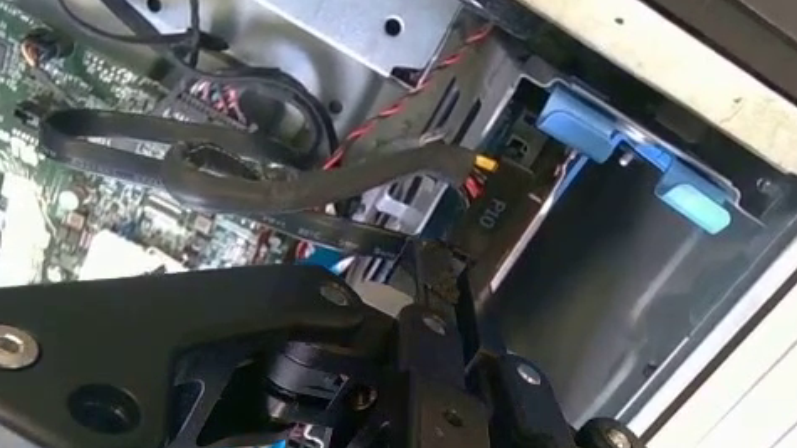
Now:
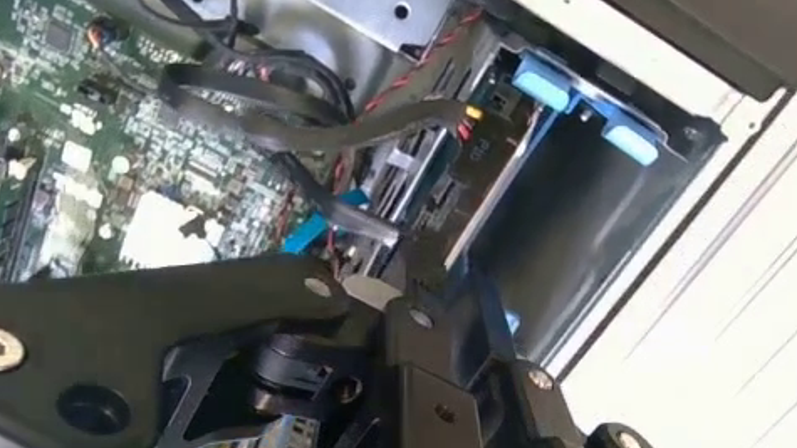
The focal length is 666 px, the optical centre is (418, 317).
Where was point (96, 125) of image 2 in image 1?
[39, 154]
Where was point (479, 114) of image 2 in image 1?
[492, 165]
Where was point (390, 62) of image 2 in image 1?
[379, 87]
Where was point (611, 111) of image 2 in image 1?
[666, 161]
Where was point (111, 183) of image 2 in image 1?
[59, 221]
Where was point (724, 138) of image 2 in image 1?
out of view
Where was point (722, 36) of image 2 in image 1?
out of view
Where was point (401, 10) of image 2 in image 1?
[393, 25]
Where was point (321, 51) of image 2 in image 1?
[300, 69]
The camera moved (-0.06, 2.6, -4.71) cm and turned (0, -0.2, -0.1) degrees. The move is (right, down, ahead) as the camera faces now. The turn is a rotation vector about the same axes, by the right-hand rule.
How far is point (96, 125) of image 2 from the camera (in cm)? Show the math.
Match in image 1: (39, 154)
Lens distortion: small
Without the rotation = (39, 154) rotated by (0, 0.2, 0.1) degrees = (42, 154)
Parallax in x = 42 - 96 = -54 px
Pixels from centre = 42 - 418 = -376 px
Depth = (focal length × move right - pixels from centre × move ahead) / parallax = (666 × (-0.06) - (-376) × (-4.71)) / (-54) = (-39.96 - 1770.96) / (-54) = -1810.92 / (-54) = 33.5 cm
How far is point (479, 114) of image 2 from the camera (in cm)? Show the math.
Match in image 1: (492, 165)
Lens distortion: small
Without the rotation = (492, 165) rotated by (0, 0.2, 0.1) degrees = (495, 165)
Parallax in y = 165 - 114 = 51 px
Pixels from centre = 165 - 317 = -152 px
Depth = (focal length × move down - pixels from centre × move ahead) / parallax = (666 × 2.6 - (-152) × (-4.71)) / 51 = (1731.6 - 715.92) / 51 = 1015.68 / 51 = 19.9 cm
